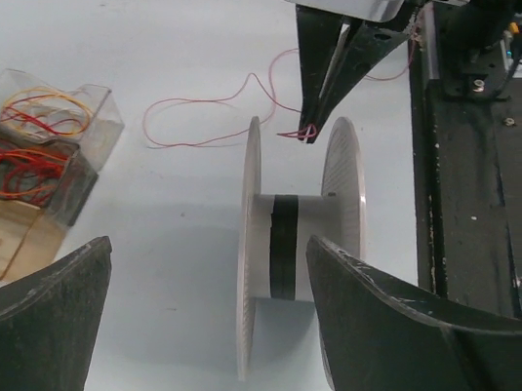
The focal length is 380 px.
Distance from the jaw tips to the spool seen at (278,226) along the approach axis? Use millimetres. The spool seen at (278,226) is 74 mm ahead.
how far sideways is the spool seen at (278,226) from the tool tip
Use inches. I'd say 1.9 in to the right.
